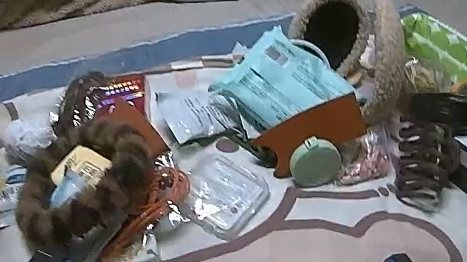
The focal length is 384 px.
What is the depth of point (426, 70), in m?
0.386
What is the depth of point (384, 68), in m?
0.350
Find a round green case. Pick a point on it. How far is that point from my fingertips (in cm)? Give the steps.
Where the fingertips would meet: pixel (225, 252), depth ≈ 13.1 cm
Round green case: pixel (314, 156), depth ≈ 35.3 cm
Ahead = object depth - fingertip depth = 35.3 - 13.1 = 22.2 cm
Right of the fingertips ≈ 8.3 cm
Down from the fingertips ≈ -3.2 cm
Total distance = √(ahead² + right² + down²) = √(22.2² + 8.3² + (-3.2)²) = 23.9 cm
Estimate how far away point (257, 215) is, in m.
0.347
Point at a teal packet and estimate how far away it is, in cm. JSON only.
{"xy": [280, 88], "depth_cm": 39.1}
